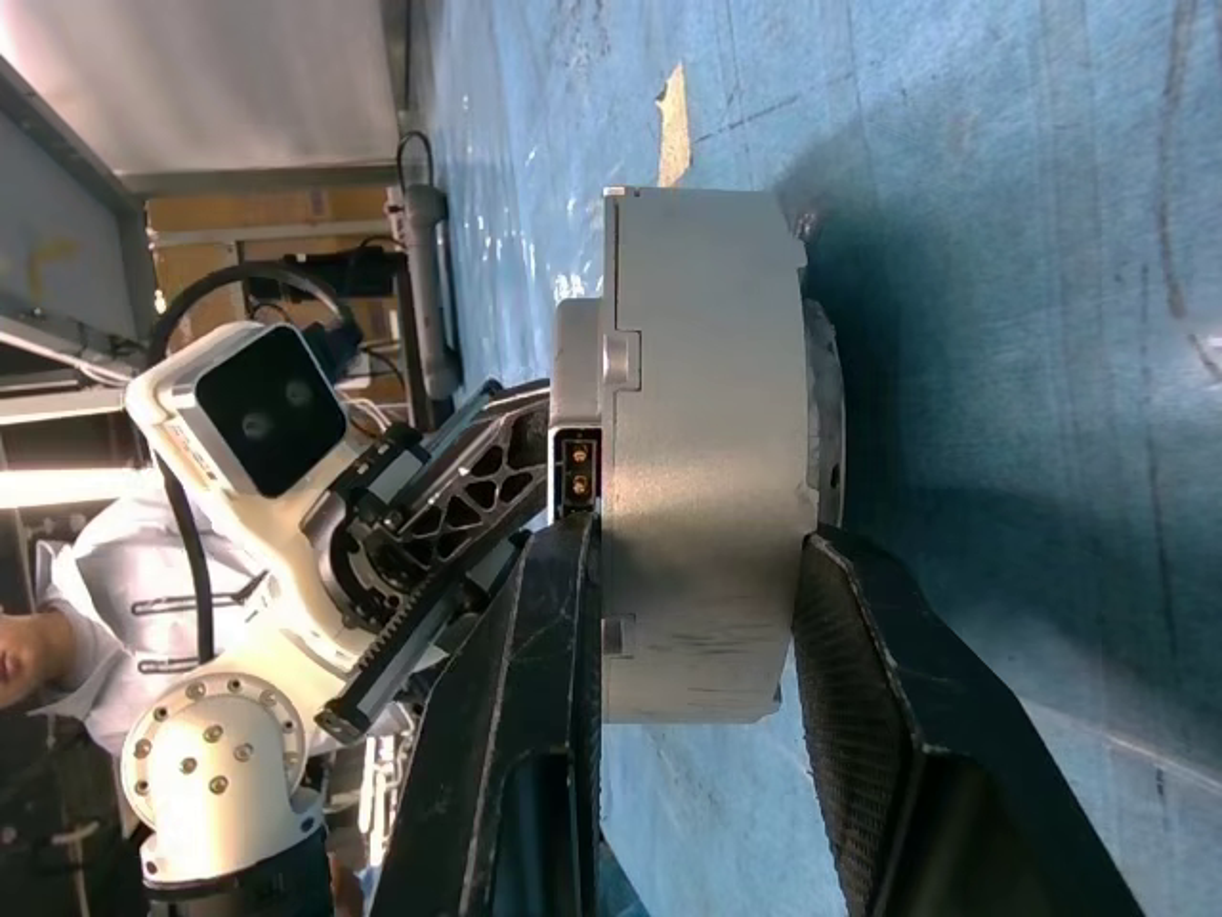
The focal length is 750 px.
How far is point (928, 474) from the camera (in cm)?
10.6
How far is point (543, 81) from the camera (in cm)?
29.9
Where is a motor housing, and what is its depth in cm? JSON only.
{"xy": [697, 459], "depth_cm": 9.0}
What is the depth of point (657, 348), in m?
0.092
